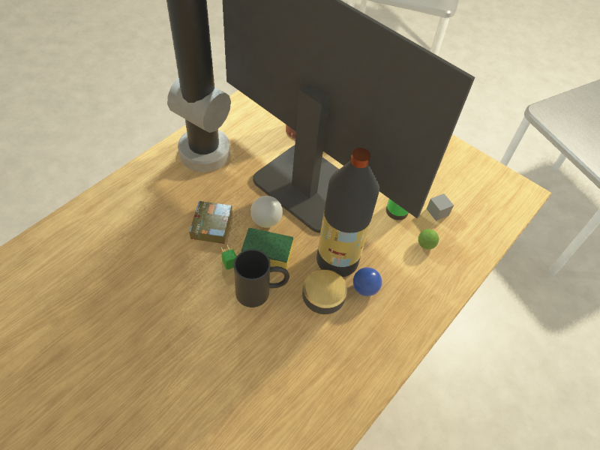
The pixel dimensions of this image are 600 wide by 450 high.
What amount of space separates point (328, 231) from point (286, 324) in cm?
19.5

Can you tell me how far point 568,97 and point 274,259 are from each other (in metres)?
1.325

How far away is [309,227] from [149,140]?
1.289 metres

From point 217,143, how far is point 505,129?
1.622 meters

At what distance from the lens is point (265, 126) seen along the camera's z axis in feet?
4.400

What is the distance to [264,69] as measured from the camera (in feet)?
3.580

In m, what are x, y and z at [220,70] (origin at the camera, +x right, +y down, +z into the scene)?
(-0.364, -0.709, 2.518)

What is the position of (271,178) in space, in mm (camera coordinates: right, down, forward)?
(-63, -105, 1231)

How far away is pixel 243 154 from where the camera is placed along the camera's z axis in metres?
1.281

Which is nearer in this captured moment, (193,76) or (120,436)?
(120,436)

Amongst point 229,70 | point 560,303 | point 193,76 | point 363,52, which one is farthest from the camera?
point 560,303

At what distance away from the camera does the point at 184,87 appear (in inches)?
42.45

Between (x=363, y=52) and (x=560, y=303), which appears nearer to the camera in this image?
(x=363, y=52)

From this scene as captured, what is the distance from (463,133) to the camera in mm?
2377

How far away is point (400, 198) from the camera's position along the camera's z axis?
1024 millimetres

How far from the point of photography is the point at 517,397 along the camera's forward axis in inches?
66.83

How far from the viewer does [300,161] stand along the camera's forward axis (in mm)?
1143

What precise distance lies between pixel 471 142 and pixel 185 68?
1.624 meters

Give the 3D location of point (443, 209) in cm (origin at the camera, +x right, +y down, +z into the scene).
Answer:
(30.9, -3.3, 117.7)

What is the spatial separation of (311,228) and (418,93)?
0.410 meters

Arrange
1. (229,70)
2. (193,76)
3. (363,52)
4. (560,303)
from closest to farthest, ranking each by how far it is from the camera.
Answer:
(363,52)
(193,76)
(229,70)
(560,303)

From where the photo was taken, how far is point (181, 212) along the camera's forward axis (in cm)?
117.1

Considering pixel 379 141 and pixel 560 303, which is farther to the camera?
pixel 560 303
